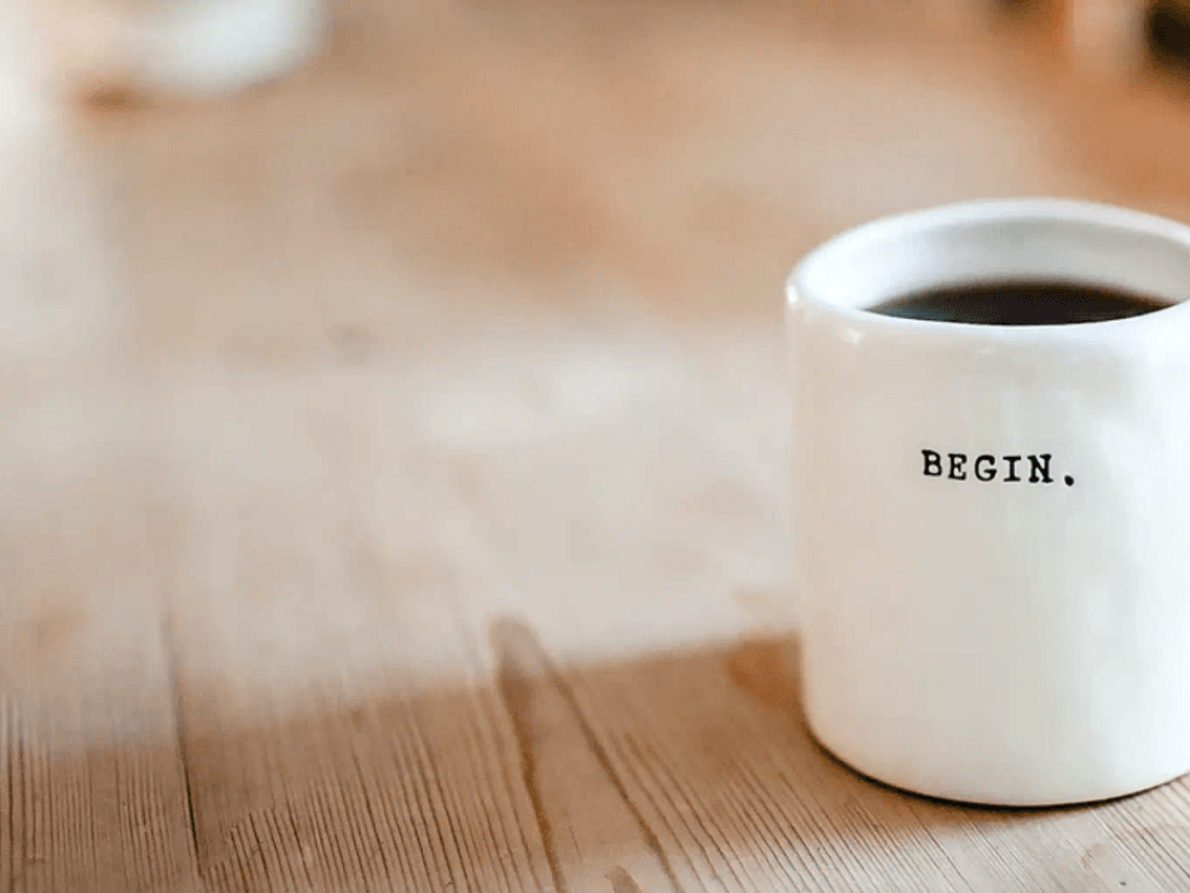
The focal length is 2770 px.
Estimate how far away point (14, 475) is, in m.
0.703
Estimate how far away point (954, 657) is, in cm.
50.8
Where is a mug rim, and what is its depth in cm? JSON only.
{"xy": [1021, 209], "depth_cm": 54.7}
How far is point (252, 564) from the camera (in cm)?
64.2
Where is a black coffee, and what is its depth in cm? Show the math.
Position in the image: (1021, 304)
Edges: (870, 309), (1169, 304)
Apparent span = sqrt((1169 - 870)**2 + (309 - 304)**2) = 299 px
True span ~ 5.8 cm
Distance from the camera = focal length * true span / apparent span = 2770 * 5.8 / 299 = 53.7 cm
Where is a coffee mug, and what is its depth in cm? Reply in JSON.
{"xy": [1048, 499], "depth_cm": 49.5}
